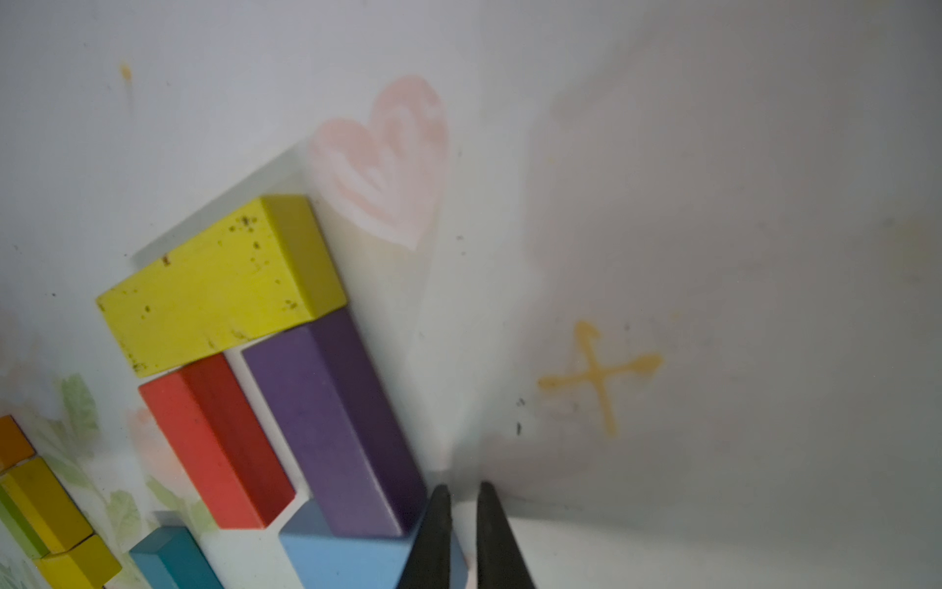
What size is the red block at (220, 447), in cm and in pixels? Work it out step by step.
Real span ≈ 6.0 cm
Edges: (179, 369), (263, 528)
Span in the image = √((263 - 179)² + (528 - 369)²) = 180 px
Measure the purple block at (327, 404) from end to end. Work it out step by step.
Real span ≈ 6.1 cm
Edges: (294, 328), (385, 536)
Span in the image = √((385 - 294)² + (536 - 328)²) = 227 px
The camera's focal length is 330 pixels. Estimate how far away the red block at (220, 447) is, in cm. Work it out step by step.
Depth = focal length · real span / span in the image = 330 · 6.0 / 180 = 11.0 cm
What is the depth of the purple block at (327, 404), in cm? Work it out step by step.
Depth = focal length · real span / span in the image = 330 · 6.1 / 227 = 8.9 cm
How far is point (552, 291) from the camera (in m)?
0.073
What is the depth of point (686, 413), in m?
0.071
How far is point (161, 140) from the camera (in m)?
0.099
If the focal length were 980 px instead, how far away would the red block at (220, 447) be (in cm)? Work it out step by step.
Depth = focal length · real span / span in the image = 980 · 6.0 / 180 = 32.7 cm
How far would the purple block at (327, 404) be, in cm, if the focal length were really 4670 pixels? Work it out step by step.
Depth = focal length · real span / span in the image = 4670 · 6.1 / 227 = 125.5 cm
